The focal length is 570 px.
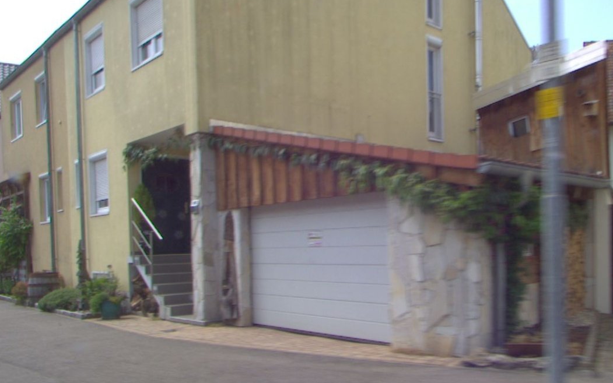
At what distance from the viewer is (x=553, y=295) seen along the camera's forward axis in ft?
25.8

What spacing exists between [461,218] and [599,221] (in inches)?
159

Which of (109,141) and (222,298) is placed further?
(109,141)

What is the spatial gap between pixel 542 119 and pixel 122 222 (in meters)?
10.7

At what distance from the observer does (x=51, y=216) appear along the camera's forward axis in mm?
17694

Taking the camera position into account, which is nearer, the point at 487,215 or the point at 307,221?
the point at 487,215

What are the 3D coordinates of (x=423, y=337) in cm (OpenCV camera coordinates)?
(141, 168, 666)

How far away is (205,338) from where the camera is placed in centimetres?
873

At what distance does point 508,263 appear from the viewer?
259 inches

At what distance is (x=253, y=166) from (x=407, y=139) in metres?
5.28

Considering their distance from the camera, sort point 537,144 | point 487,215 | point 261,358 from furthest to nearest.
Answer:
point 537,144, point 261,358, point 487,215

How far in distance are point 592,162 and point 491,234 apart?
5442 millimetres

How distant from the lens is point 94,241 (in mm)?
14402

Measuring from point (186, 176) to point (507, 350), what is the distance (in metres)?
9.22

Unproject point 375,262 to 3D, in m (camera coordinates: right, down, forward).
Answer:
(0.94, 0.91, 7.66)

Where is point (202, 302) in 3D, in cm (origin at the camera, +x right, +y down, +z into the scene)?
(-180, 188, 1014)

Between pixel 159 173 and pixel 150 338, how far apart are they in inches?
203

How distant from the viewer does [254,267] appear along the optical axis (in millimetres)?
9938

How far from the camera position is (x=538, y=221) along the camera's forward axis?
20.9 ft

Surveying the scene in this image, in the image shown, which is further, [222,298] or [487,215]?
[222,298]

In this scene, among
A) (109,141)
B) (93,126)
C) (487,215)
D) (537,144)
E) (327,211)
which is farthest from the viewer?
(93,126)

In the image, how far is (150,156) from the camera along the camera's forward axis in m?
12.1

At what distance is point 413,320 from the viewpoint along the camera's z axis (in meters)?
6.78
